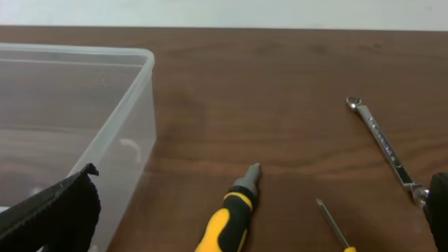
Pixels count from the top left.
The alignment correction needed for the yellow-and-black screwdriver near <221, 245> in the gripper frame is 2.6cm to the left and 12.9cm down.
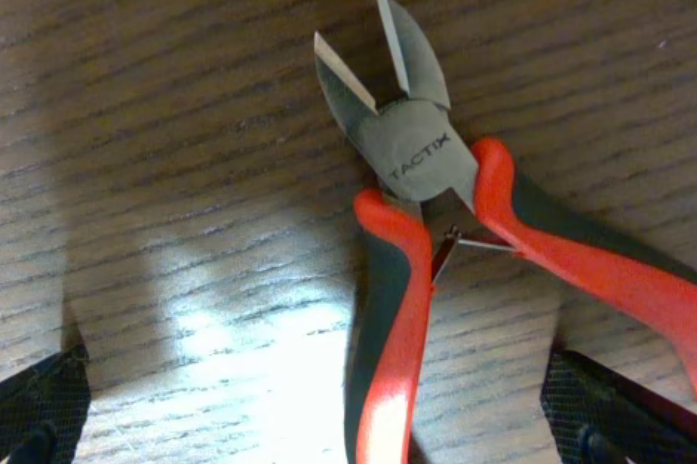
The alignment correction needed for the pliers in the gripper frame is 1.5cm to the right and 5.1cm up.
